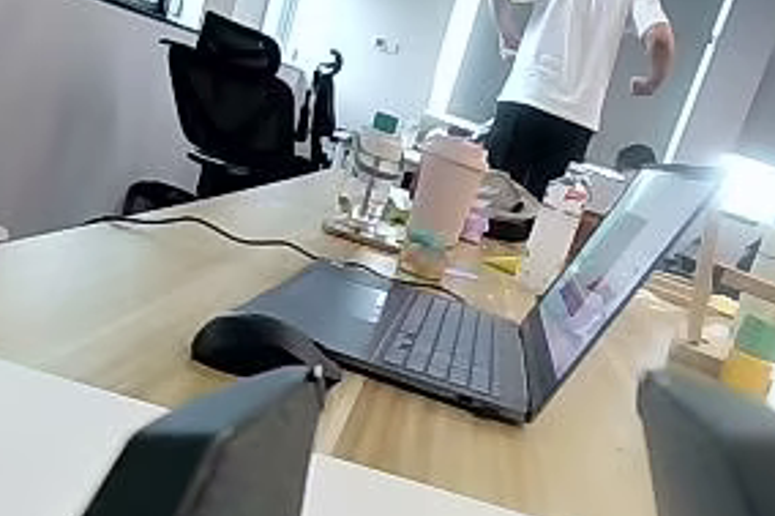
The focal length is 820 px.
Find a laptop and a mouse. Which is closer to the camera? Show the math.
Laptop: pixel (424, 348), depth ≈ 63.9 cm
Mouse: pixel (236, 345), depth ≈ 49.8 cm
Compare the depths: 49.8 < 63.9
Answer: mouse
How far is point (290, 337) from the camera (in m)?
0.51
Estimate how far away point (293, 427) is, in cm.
9.1
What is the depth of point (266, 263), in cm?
74.7
